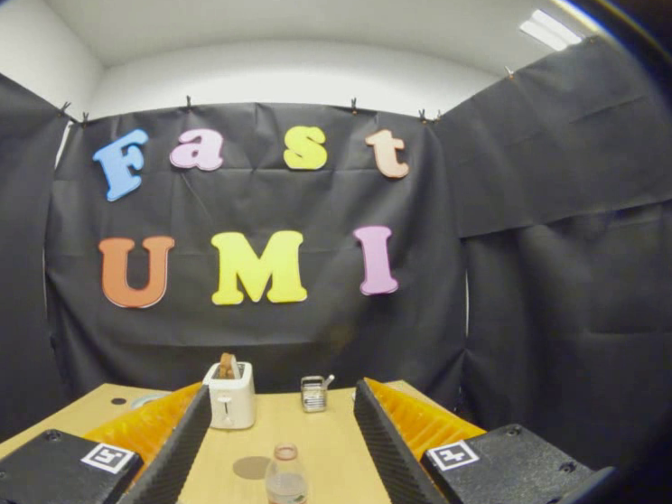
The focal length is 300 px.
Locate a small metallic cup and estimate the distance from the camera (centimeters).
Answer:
[314,393], 78.1 centimeters

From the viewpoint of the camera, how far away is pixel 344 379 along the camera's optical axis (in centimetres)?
104.6

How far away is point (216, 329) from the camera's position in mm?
960

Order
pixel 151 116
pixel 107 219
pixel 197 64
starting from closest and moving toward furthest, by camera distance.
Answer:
1. pixel 107 219
2. pixel 151 116
3. pixel 197 64

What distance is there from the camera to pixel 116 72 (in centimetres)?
129.2

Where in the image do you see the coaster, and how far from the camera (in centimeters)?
[252, 467], 44.7 centimeters

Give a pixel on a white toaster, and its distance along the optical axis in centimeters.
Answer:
[230,395], 60.6 centimeters

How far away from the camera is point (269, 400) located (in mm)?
807

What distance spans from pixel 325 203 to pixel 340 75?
106.5cm

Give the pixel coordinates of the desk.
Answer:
[335, 496]

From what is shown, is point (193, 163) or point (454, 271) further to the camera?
point (454, 271)

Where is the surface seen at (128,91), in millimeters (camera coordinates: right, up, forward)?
(-1191, 1196, 1227)

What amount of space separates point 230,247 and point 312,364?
1.928 ft

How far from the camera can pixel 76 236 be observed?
2.841ft

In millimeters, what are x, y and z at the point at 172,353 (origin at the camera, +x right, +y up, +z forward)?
(-578, -422, 893)

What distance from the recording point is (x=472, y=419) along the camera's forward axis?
42.08 inches

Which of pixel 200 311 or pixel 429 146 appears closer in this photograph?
pixel 200 311

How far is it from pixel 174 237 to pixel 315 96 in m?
1.124

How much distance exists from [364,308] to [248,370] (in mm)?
541

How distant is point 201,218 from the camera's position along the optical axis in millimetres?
1052

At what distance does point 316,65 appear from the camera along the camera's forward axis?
1516 mm

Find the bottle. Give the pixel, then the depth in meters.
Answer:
(286,484), 0.263 meters
